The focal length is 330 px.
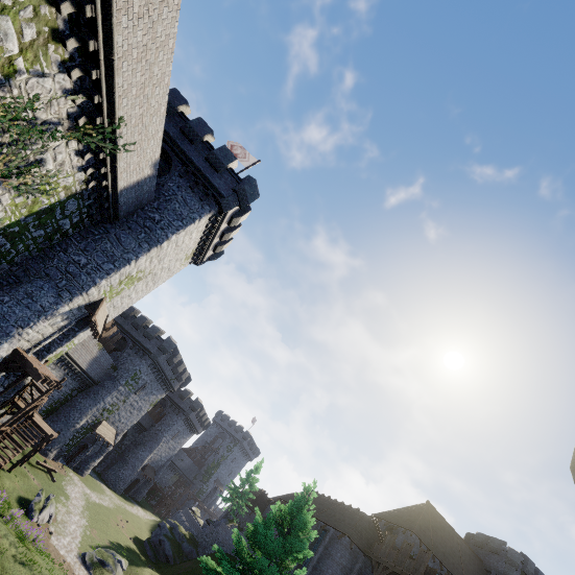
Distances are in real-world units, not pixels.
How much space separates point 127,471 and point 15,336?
1727 inches

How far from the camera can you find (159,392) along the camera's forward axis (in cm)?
4613

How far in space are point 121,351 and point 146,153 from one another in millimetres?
33247

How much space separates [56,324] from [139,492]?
50.5 metres

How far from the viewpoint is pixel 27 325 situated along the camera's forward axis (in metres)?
16.3

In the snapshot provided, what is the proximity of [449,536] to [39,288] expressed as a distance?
169 ft

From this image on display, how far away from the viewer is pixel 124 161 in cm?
1570

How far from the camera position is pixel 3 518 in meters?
16.7

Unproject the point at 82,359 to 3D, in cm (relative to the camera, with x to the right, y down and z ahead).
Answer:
(-1975, 699, 3202)

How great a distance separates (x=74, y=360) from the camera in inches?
1217

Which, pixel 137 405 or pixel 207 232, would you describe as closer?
pixel 207 232

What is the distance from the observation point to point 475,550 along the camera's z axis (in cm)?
4475

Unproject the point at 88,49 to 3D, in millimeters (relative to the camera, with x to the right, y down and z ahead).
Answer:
(-5982, -7116, 10273)

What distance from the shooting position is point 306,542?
15368 millimetres

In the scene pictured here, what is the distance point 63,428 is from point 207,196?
30.2 meters

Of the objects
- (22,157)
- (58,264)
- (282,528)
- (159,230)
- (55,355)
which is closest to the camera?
(22,157)

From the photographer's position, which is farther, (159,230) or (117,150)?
(159,230)

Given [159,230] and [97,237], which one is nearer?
[97,237]

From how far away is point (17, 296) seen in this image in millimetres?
16289

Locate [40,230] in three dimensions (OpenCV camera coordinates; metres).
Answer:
(-11.85, -2.72, 16.10)

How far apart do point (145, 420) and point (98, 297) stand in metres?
39.5

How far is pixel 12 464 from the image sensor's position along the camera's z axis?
24657 millimetres

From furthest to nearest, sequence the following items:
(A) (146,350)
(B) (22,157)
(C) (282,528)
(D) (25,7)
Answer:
(A) (146,350)
(C) (282,528)
(B) (22,157)
(D) (25,7)
